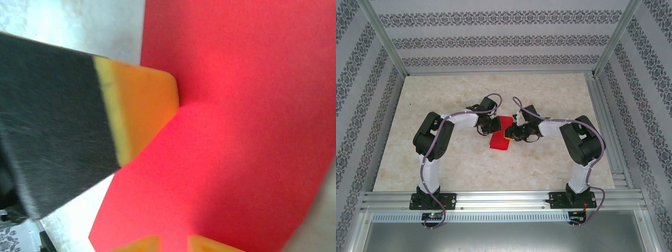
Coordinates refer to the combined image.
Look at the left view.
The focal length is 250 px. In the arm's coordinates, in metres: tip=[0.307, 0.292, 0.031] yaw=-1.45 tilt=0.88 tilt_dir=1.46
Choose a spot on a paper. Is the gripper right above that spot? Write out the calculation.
Paper: at (255, 125)
Spot straight below the gripper: (210, 227)
Error right in the picture ≈ 0.018 m
Error up in the picture ≈ 0.046 m
Picture right, in the arm's axes = (cos(yaw), sin(yaw)) = (cos(-1.45), sin(-1.45)) = (0.121, -0.993)
Picture up, in the arm's axes = (-sin(yaw), cos(yaw)) = (0.993, 0.121)
Move = error right × picture right + error up × picture up = 0.018 × (0.121, -0.993) + 0.046 × (0.993, 0.121) = (0.048, -0.012) m
New position = tip + move = (0.307, 0.292) + (0.048, -0.012) = (0.355, 0.280) m
Distance to move = √(0.048² + (-0.012)²) = 0.049 m
Lined up (within 0.02 m)? 0.049 ≥ 0.02, so no
